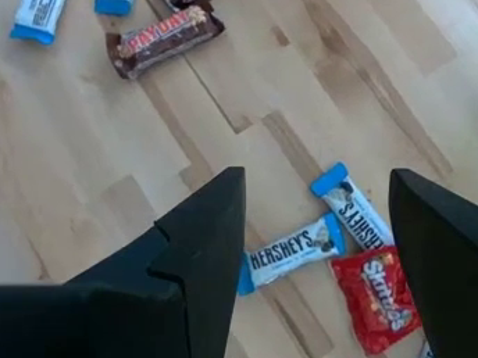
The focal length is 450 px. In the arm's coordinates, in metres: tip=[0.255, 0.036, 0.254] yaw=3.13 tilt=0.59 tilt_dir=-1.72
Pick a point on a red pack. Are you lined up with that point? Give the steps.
Red pack: at (377, 296)
Going straight down, the gripper lands at: (269, 210)
Gap right in the image ≈ 0.084 m
Gap up in the image ≈ -0.066 m
Image right, in the arm's axes = (cos(yaw), sin(yaw)) = (cos(3.13), sin(3.13)) = (-1.000, 0.012)
Image up, in the arm's axes = (-sin(yaw), cos(yaw)) = (-0.012, -1.000)
Move = gap right × image right + gap up × image up = 0.084 × (-1.000, 0.012) + (-0.066) × (-0.012, -1.000) = (-0.083, 0.067) m
Goal = tip + move = (0.255, 0.036) + (-0.083, 0.067) = (0.172, 0.103) m
Length of the move = √((-0.083)² + 0.067²) = 0.107 m
Lined up (within 0.02 m)? 0.107 ≥ 0.02, so no
